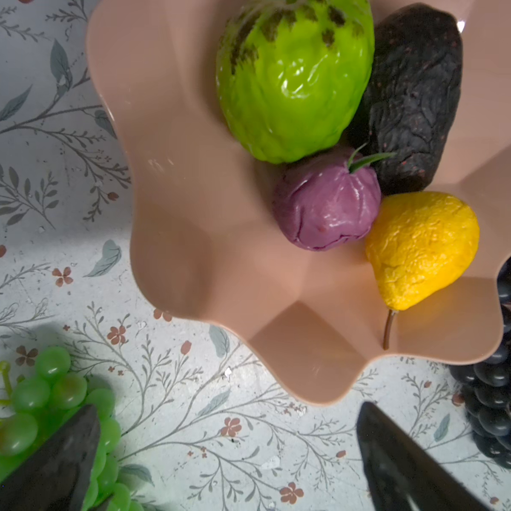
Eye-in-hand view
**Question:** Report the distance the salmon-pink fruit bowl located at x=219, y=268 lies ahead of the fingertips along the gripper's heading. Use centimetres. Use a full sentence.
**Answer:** Along the gripper's pointing direction, the salmon-pink fruit bowl located at x=219, y=268 lies ahead of the fingertips by 7.7 centimetres.

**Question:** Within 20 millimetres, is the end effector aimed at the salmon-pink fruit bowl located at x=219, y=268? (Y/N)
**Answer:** Y

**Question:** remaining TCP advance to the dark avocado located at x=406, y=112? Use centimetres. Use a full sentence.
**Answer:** Ignoring sideways offset, the dark avocado located at x=406, y=112 is ahead of the fingertips along the gripper's axis by 9.7 centimetres.

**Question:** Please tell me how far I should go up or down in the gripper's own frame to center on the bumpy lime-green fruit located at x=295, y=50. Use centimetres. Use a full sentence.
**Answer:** The gripper's vertical error to the bumpy lime-green fruit located at x=295, y=50, expressed in its own frame, is 10.4 centimetres up.

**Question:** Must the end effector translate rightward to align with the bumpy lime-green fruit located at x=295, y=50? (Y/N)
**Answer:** Y

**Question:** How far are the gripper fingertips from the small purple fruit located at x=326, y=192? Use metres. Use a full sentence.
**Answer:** The small purple fruit located at x=326, y=192 lies roughly 0.105 metres from the fingertips.

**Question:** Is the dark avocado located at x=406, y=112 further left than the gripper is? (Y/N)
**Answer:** N

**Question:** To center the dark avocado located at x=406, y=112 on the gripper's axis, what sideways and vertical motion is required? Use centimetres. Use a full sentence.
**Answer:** To line the gripper up with the dark avocado located at x=406, y=112 in its own frame, it should move 9.1 centimetres right and 8.3 centimetres up.

